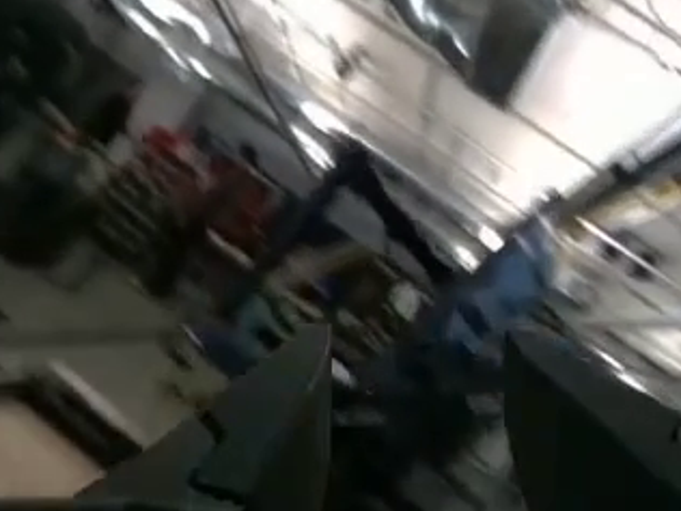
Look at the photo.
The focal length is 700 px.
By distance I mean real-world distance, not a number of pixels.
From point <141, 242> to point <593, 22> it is 2.3 meters.
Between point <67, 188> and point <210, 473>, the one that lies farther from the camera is point <67, 188>.
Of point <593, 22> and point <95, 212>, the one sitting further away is point <95, 212>.
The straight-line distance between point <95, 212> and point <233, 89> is 1.0 meters.
